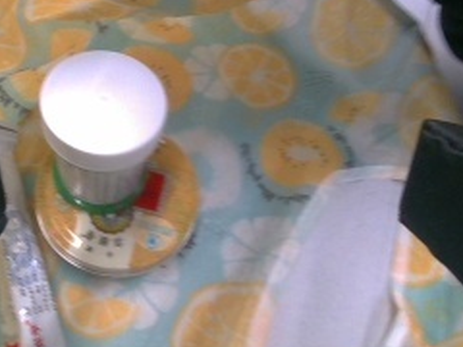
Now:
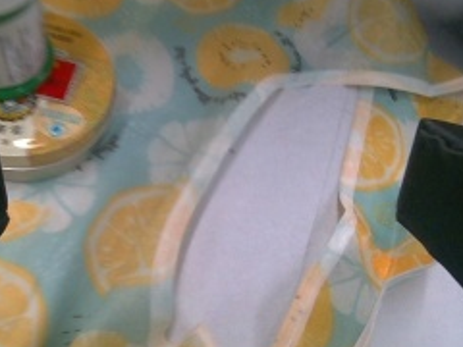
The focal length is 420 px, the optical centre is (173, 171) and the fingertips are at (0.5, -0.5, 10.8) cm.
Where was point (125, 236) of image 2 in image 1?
[206, 332]
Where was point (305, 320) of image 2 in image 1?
out of view
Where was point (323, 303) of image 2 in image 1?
out of view
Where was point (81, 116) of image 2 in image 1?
[173, 228]
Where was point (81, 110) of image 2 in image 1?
[173, 222]
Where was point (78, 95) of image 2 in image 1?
[168, 207]
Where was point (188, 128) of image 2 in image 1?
[255, 224]
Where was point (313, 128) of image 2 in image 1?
[365, 222]
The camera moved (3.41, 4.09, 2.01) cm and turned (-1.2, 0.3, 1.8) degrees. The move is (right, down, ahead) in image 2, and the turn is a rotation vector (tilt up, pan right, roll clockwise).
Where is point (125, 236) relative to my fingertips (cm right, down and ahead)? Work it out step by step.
Match in image 1: (206, 332)
Lens distortion: small
Without the rotation = (206, 332) rotated by (1.2, -0.3, -1.8) degrees = (208, 321)
Disparity in y = 321 - 236 = 85 px
Pixels from centre = 321 - 171 = 150 px
Depth = (focal length × move down - pixels from centre × move ahead) / disparity = (420 × 4.09 - 150 × 2.01) / 85 = (1717.8 - 301.5) / 85 = 1416.3 / 85 = 16.7 cm
Right of the camera = (x - centre x) × depth / focal length = (125 - 173) × 16.7 / 420 = -1.9 cm
Down from the camera = (y - centre y) × depth / focal length = (236 - 171) × 16.7 / 420 = 2.6 cm
Offset = (right, down, depth) - fingertips = (-1.9, 2.6, 16.7) - (0.5, -0.5, 10.8) = (-2.4, 3.1, 5.9) cm
Between the fingers? no
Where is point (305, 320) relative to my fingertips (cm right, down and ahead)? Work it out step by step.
Match in image 1: out of view, so can't triangulate
Depth ≈ 16.1 cm
Right of the camera = (x - centre x) × depth / focal length = (305 - 173) × 16.1 / 420 = 5.1 cm
Down from the camera = (y - centre y) × depth / focal length = (320 - 171) × 16.1 / 420 = 5.7 cm
Offset = (right, down, depth) - fingertips = (5.1, 5.7, 16.1) - (0.5, -0.5, 10.8) = (4.6, 6.2, 5.3) cm
Between the fingers? no
